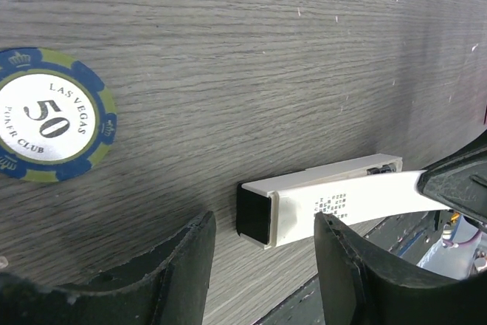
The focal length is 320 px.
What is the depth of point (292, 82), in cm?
17.4
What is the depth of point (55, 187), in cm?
10.4
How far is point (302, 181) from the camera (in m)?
0.169
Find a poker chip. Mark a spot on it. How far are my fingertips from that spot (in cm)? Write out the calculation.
Where the fingertips would meet: at (267, 217), depth ≈ 14.9 cm
Poker chip: at (38, 110), depth ≈ 9.3 cm
Ahead = object depth - fingertip depth = 9.3 - 14.9 = -5.6 cm
Right of the fingertips ≈ -6.6 cm
Down from the fingertips ≈ -3.8 cm
Total distance = √(ahead² + right² + down²) = √((-5.6)² + (-6.6)² + (-3.8)²) = 9.5 cm
